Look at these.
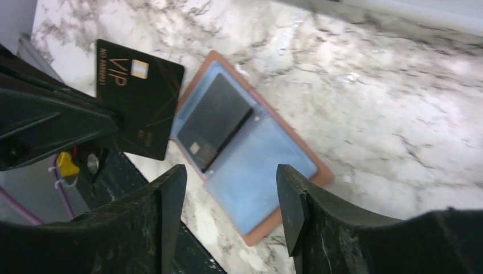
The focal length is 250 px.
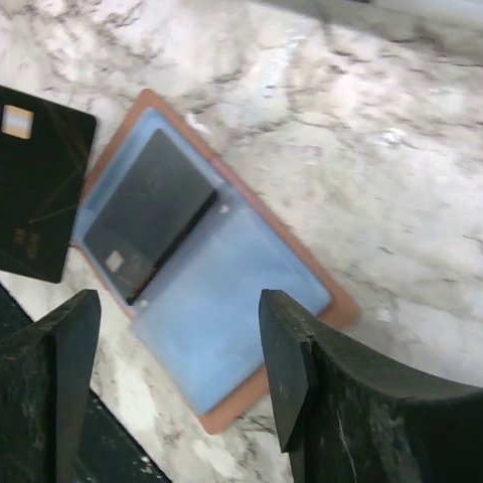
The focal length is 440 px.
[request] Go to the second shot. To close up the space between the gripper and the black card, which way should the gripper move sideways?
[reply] left
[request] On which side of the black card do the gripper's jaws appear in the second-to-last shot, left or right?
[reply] right
